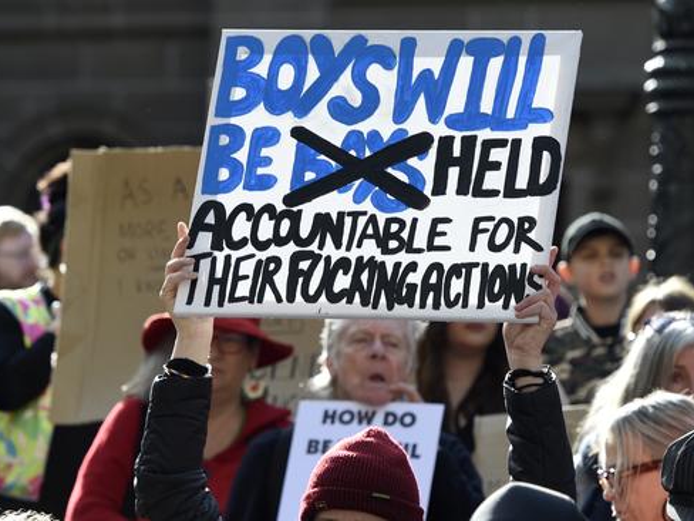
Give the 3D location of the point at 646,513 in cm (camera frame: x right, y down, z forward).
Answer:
(58, 49, 806)

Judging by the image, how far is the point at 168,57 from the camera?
28.4 m

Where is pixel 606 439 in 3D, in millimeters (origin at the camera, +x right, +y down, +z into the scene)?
(522, 359, 8400)

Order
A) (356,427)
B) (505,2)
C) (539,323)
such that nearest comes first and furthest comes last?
(539,323)
(356,427)
(505,2)

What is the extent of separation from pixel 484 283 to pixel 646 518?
0.57m

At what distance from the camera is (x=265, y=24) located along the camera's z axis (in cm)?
2706

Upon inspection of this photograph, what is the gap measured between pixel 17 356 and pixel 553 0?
1499 cm

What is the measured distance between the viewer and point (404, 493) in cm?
743

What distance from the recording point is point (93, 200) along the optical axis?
1193 cm

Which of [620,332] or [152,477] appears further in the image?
[620,332]

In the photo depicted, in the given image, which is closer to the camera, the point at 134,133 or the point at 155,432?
the point at 155,432

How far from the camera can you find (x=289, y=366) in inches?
466

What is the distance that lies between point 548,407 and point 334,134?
879mm

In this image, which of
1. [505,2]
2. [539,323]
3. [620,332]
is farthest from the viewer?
[505,2]

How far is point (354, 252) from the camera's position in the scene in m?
8.14

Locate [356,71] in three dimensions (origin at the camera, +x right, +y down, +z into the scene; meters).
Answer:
(0.02, -0.38, 8.37)

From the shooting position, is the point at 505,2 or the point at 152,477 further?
the point at 505,2

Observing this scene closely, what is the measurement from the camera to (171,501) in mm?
7817

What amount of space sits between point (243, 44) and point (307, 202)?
38 centimetres

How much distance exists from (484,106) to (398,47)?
0.24 metres

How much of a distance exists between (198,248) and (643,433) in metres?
0.97

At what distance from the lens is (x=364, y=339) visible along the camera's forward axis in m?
10.5

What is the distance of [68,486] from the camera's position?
11.3m
